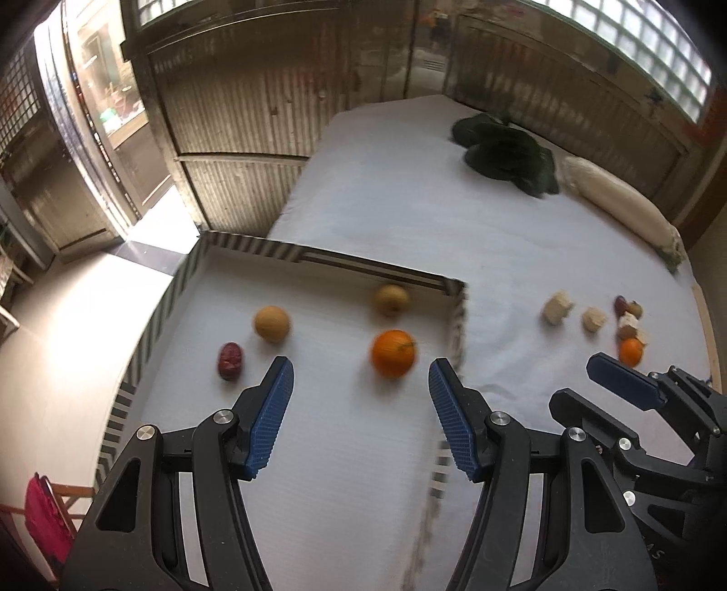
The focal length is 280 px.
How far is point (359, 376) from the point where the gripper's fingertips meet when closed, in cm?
6.5

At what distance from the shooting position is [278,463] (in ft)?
0.52

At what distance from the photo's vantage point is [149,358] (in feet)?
0.56

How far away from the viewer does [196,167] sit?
77.8cm

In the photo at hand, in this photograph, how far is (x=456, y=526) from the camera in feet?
0.45

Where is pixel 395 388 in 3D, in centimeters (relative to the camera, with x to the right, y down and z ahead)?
(2.5, 6.4, 18.9)

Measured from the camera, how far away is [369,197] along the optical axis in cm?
29.3

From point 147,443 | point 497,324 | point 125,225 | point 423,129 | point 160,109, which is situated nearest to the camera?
point 147,443

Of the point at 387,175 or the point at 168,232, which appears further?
the point at 168,232

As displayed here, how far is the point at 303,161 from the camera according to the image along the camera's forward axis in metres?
0.69

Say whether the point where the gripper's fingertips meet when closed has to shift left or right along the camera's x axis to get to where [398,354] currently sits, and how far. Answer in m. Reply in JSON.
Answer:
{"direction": "right", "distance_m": 0.024}

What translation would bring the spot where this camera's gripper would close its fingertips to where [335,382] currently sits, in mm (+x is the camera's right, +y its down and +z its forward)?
(-17, 25, 59)

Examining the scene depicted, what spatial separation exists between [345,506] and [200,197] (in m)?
1.11

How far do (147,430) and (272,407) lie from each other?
4.6 cm

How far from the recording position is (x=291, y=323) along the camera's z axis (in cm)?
19.8

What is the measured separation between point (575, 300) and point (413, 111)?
40.4 cm

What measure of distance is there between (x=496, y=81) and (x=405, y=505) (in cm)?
65.6

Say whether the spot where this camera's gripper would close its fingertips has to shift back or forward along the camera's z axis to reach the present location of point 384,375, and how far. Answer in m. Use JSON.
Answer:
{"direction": "forward", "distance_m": 0.050}

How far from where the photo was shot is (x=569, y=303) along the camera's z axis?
0.20m

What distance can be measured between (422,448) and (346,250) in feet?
0.58

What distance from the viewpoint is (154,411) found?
0.539ft

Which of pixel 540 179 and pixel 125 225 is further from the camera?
pixel 125 225

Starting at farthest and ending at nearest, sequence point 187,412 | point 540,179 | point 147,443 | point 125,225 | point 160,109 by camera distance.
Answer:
point 125,225 → point 160,109 → point 540,179 → point 187,412 → point 147,443

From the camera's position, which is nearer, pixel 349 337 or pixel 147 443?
pixel 147 443

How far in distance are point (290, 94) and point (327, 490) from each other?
28.22 inches

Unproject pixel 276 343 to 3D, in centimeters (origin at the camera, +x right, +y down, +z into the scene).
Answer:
(-6.3, 3.4, 20.2)

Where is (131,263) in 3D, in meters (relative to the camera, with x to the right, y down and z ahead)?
(-1.310, -0.191, 1.203)
